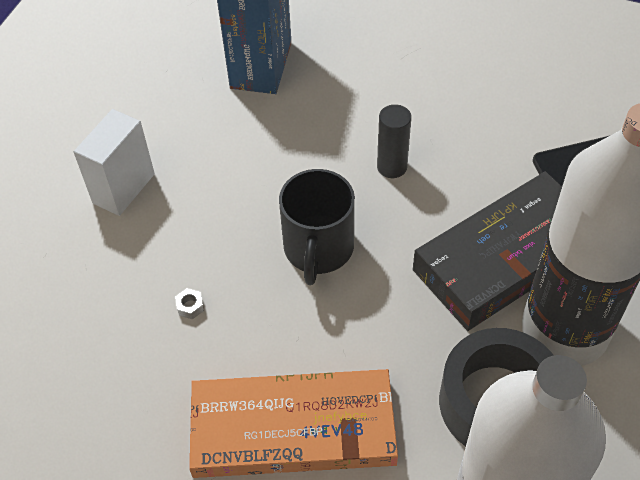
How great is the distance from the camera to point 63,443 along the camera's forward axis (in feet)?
2.89

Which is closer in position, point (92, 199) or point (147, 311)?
point (147, 311)

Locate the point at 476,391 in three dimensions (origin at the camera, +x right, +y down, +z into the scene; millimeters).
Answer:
(151, 146, 900)

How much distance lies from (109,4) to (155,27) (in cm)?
7.9

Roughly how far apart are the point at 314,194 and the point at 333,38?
0.932ft

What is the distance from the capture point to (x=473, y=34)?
1.18 metres

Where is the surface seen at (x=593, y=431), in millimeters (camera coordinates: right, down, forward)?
(177, 124, 604)

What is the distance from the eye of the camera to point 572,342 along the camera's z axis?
0.87 meters

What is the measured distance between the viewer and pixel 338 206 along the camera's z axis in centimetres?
99.3

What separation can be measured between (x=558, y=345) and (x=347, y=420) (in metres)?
0.21

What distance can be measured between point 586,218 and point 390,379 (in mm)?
272

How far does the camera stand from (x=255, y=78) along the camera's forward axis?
1.11 meters

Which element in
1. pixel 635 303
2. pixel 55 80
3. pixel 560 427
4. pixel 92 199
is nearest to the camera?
pixel 560 427

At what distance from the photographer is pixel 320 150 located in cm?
107.7

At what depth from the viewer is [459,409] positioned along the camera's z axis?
2.751ft

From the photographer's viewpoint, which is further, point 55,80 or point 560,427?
point 55,80

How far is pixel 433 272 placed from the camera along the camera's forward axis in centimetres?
93.7
